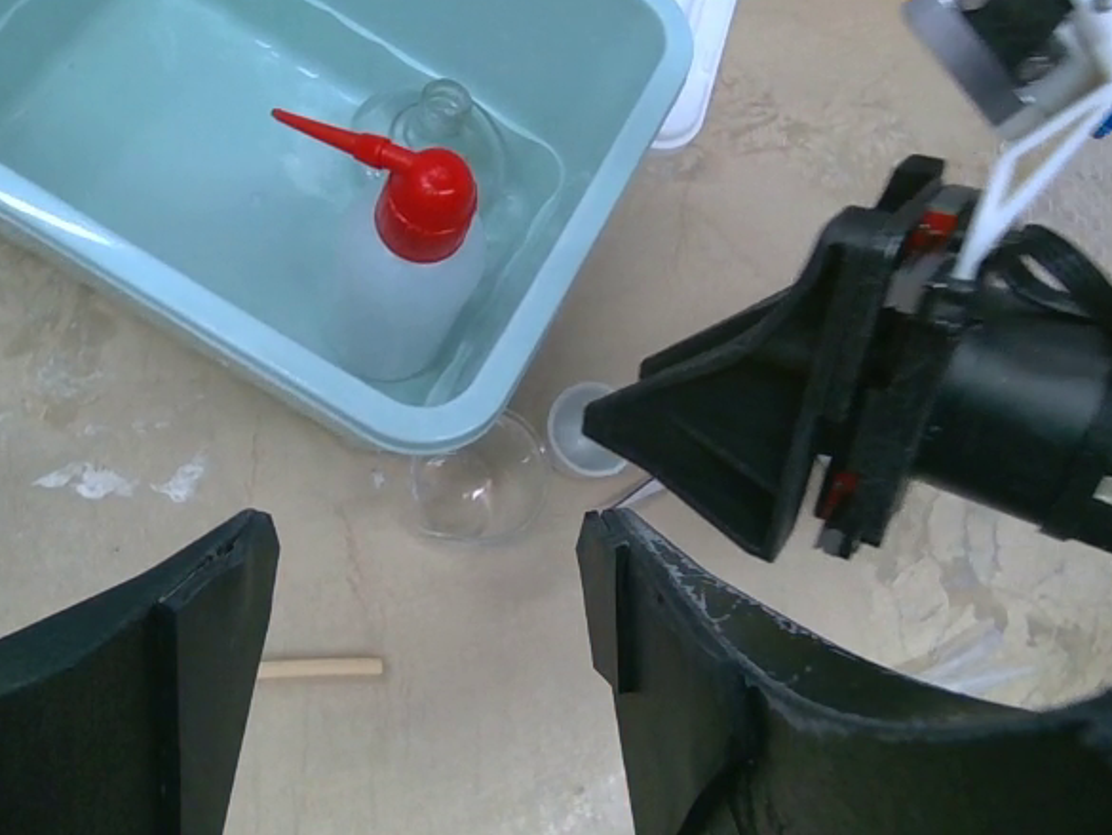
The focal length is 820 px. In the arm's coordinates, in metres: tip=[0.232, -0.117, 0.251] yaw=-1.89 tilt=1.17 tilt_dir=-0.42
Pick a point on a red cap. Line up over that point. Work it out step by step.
Red cap: pixel (428, 193)
Spot straight below the gripper: (350, 611)
Offset right in the image: about 0.009 m
Offset up in the image: about 0.124 m
Image right, in the arm's axes = (cos(yaw), sin(yaw)) = (cos(-1.89), sin(-1.89)) = (-0.314, -0.949)
Image up, in the arm's axes = (-sin(yaw), cos(yaw)) = (0.949, -0.314)
Move = offset right * image right + offset up * image up = 0.009 * (-0.314, -0.949) + 0.124 * (0.949, -0.314) = (0.115, -0.047) m
New position = tip + move = (0.232, -0.117) + (0.115, -0.047) = (0.347, -0.164) m
Distance to move = sqrt(0.115^2 + (-0.047)^2) = 0.124 m
Already lined up (within 0.02 m)? 0.124 >= 0.02, so no
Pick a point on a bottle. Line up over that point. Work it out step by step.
Bottle: pixel (413, 250)
Spot straight below the gripper: (350, 611)
Offset right in the image: about 0.008 m
Offset up in the image: about 0.114 m
Image right, in the arm's axes = (cos(yaw), sin(yaw)) = (cos(-1.89), sin(-1.89)) = (-0.314, -0.949)
Image up, in the arm's axes = (-sin(yaw), cos(yaw)) = (0.949, -0.314)
Move = offset right * image right + offset up * image up = 0.008 * (-0.314, -0.949) + 0.114 * (0.949, -0.314) = (0.106, -0.043) m
New position = tip + move = (0.232, -0.117) + (0.106, -0.043) = (0.338, -0.160) m
Distance to move = sqrt(0.106^2 + (-0.043)^2) = 0.114 m
Already lined up (within 0.02 m)? 0.114 >= 0.02, so no
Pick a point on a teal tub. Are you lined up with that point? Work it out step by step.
Teal tub: pixel (65, 59)
Spot straight below the gripper: (350, 611)
Offset right in the image: about -0.155 m
Offset up in the image: about 0.262 m
Image right, in the arm's axes = (cos(yaw), sin(yaw)) = (cos(-1.89), sin(-1.89)) = (-0.314, -0.949)
Image up, in the arm's axes = (-sin(yaw), cos(yaw)) = (0.949, -0.314)
Move = offset right * image right + offset up * image up = -0.155 * (-0.314, -0.949) + 0.262 * (0.949, -0.314) = (0.297, 0.065) m
New position = tip + move = (0.232, -0.117) + (0.297, 0.065) = (0.529, -0.052) m
Distance to move = sqrt(0.297^2 + 0.065^2) = 0.304 m
Lined up (within 0.02 m)? 0.304 >= 0.02, so no
